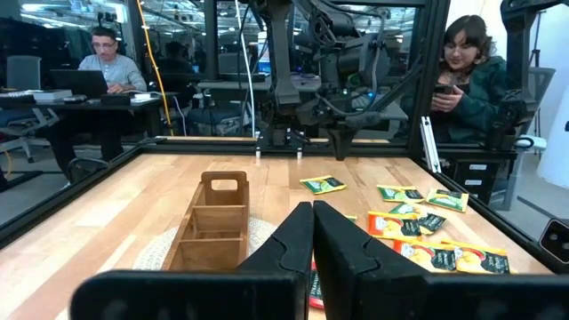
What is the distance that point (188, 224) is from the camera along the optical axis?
35.2 centimetres

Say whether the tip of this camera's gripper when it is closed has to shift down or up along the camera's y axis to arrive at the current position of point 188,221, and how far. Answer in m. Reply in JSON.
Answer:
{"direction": "down", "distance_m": 0.053}

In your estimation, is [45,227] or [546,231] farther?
[45,227]

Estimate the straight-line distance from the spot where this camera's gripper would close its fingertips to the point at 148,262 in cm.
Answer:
31.9

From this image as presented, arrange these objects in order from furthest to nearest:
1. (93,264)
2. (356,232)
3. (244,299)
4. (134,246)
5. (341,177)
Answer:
(341,177) → (134,246) → (93,264) → (356,232) → (244,299)

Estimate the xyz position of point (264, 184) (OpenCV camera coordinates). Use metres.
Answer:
(-0.047, 0.045, 0.598)

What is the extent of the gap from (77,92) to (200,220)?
95.35 inches

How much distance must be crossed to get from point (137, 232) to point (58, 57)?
3921 millimetres

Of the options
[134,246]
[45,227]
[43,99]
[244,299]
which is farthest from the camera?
[43,99]

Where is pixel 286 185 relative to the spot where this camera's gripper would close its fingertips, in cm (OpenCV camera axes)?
(-1.1, 2.7, 48.6)

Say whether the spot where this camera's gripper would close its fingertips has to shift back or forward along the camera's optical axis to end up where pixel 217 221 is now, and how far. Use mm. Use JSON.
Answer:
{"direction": "forward", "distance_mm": 282}

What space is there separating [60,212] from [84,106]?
183.4 centimetres

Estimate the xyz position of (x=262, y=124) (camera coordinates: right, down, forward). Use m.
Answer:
(-0.069, -0.110, 0.814)

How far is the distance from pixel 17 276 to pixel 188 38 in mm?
3515

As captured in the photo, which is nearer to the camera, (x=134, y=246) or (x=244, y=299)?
(x=244, y=299)

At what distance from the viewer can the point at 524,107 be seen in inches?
28.73

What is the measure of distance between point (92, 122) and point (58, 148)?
0.39m

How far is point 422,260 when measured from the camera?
365 mm

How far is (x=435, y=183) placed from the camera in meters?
0.62

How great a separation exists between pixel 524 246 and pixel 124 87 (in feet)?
9.39

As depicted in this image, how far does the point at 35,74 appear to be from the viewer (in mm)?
2927

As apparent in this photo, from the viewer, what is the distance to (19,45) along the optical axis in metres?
3.12

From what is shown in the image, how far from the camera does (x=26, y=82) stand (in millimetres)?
2940

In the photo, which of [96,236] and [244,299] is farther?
[96,236]

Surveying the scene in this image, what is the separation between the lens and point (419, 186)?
1.983ft

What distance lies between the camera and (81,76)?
7.082 ft

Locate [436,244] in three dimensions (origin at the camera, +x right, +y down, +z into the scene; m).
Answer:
(0.208, 0.115, 0.400)
